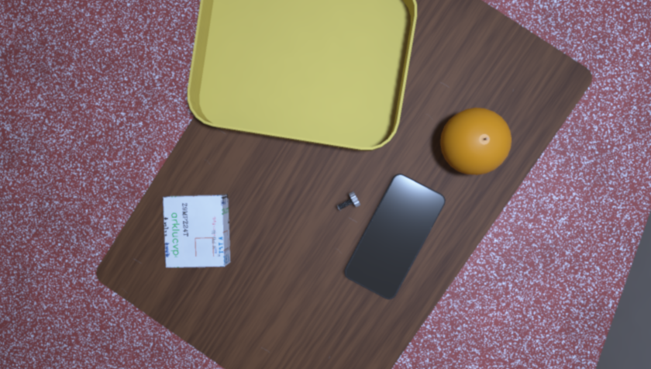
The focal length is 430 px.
- So how far is the box at (196, 230) from the bolt at (349, 201) in cm? Digits only.
= 19.0
- The phone at (394, 236) — depth in cm? Digits only.
= 53.3
- Please tell me the depth of the point at (384, 12) as seen from the camera. (Unit: cm) Digits only.
= 53.1
- So how far away from us is the box at (196, 230) in this picture in cm? Digits only.
= 52.9
- I want to know how far the point at (516, 168) is from the phone at (394, 236). (Unit: cm) Digits only.
= 16.9
